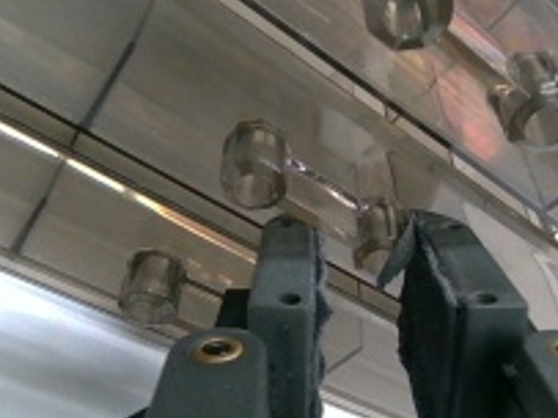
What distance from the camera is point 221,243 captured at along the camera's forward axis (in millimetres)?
109

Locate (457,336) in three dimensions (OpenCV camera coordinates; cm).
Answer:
(2.3, 1.7, 7.5)

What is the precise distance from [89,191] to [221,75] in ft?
0.105

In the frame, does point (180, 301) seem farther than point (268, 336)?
Yes

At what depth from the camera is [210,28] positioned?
0.276 feet

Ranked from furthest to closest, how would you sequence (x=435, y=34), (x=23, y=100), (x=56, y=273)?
(x=56, y=273)
(x=23, y=100)
(x=435, y=34)

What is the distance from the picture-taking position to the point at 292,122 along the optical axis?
9.3 cm

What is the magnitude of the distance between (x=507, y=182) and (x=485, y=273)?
0.97 inches

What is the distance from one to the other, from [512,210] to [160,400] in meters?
0.069

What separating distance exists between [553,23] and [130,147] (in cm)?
6.5

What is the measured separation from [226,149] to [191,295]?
0.034 m

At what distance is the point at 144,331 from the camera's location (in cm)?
11.9

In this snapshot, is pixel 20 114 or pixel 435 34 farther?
pixel 20 114

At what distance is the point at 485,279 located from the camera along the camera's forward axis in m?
0.079

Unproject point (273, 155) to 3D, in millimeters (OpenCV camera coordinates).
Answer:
(-1, -8, 92)

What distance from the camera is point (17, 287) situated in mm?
112

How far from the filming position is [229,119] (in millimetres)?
93

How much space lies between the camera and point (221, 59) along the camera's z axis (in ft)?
0.285

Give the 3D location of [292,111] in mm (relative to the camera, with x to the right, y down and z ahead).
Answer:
(2, -15, 92)

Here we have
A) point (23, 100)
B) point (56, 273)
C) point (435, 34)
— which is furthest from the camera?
point (56, 273)

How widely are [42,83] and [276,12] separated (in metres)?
0.036

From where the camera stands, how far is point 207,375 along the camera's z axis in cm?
6.7
